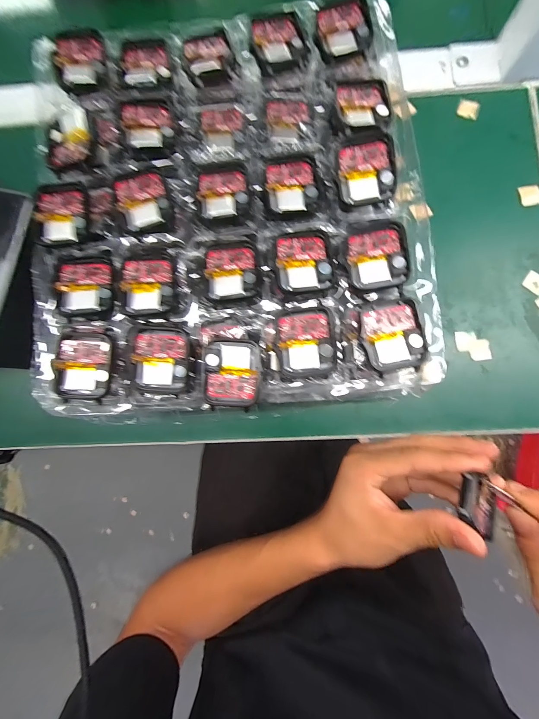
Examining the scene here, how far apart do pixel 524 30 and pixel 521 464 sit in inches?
37.51

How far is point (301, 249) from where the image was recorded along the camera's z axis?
0.18 metres

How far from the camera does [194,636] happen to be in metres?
0.28

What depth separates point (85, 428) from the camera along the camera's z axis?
41.0 cm

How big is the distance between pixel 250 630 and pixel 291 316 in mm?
340

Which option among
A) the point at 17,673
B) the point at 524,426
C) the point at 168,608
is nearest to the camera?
the point at 524,426

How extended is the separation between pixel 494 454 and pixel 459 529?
5.8 cm

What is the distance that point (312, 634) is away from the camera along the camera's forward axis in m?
0.29

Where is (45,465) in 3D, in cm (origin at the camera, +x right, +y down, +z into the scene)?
(-65.8, 31.2, 82.7)

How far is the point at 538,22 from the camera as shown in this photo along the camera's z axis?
21.4 centimetres

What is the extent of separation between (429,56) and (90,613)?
1272mm

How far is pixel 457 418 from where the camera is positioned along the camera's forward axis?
22.4 cm

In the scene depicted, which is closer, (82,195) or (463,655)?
(82,195)

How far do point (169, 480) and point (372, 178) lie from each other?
0.96m

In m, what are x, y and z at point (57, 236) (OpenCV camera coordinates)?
(-0.144, -0.084, 0.191)

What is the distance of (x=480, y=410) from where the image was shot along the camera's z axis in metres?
0.22

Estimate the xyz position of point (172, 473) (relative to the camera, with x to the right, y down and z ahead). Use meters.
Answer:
(-0.312, 0.365, 0.902)

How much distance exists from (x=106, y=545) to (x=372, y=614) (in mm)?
872

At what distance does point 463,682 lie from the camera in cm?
27.9

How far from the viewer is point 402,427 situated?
0.742 ft

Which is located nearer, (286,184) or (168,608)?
(286,184)

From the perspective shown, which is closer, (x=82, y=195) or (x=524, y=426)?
(x=82, y=195)

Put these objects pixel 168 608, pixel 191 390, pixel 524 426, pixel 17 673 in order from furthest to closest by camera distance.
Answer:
pixel 17 673
pixel 168 608
pixel 524 426
pixel 191 390
